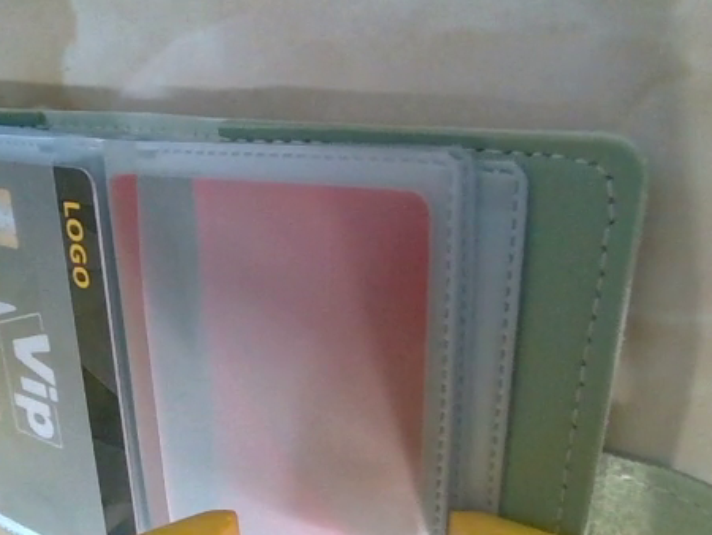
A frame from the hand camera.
How far does the spot at <502, 491> sit from the red card located at <293, 380>? Roughly is fine. Tell me briefly. -> Around 33 millimetres.
Give an estimate of the distance between the spot at <516, 203> and the spot at <586, 132>. Roughly is fine. Tell me briefly. -> 13 millimetres
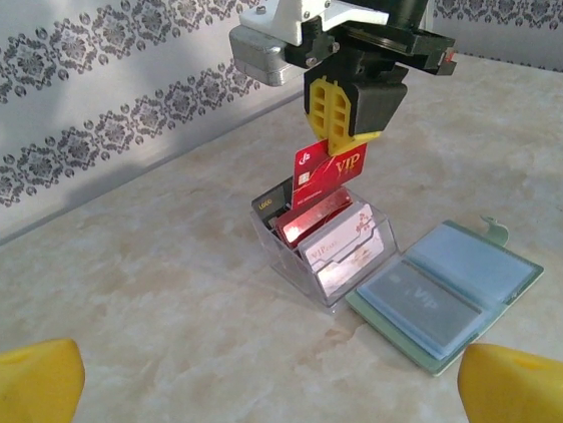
How far does the red card located at <331, 168> sit from the spot at <14, 381>? Roughly is fine. Tell me briefly. -> Around 282 millimetres.
Give an estimate of the distance between the spot at <362, 127> and the spot at <521, 315>. Roughly is fine. Tell me briefly. -> 222 millimetres
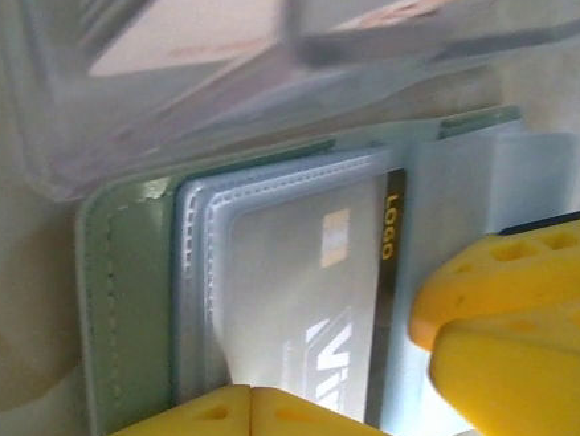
How far does the card holder located at <130, 300> sit from the spot at <133, 231>? Roughly is fine. Tell me briefly. -> Around 10 millimetres.
Give an estimate of the distance between the spot at <7, 430> and the spot at <225, 184>. Roughly is fine. Tell me briefly. -> 48 millimetres
